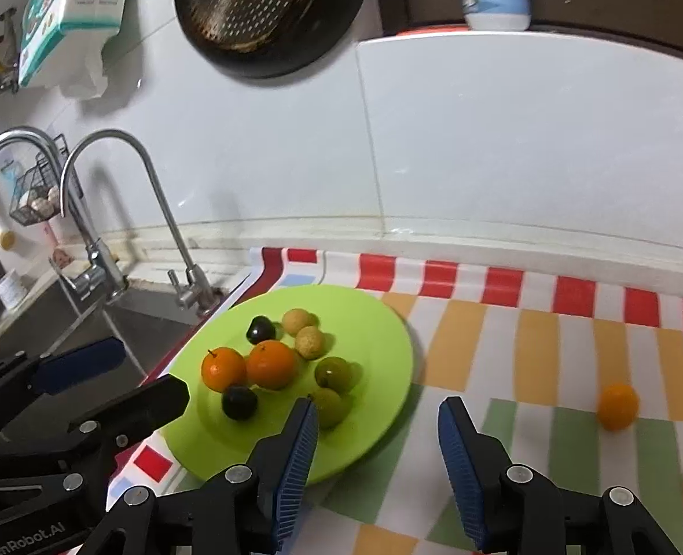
How do pixel x=174, y=204 and pixel x=321, y=543 compare, which is closer to the camera? -> pixel x=321, y=543
Compared with pixel x=259, y=446, is pixel x=451, y=114 farther from the camera? -> yes
From where this photo was taken, how far away is pixel x=158, y=257? (in m) Digits only. -> 0.576
Distance of pixel x=366, y=512 from the lens? (in m) Digits only. -> 0.181
Depth to pixel x=653, y=352, please. (in m) Digits only. -> 0.214
What is the distance between pixel x=259, y=446 and pixel x=366, y=512, measured point to point? (in m) Digits only. -> 0.137
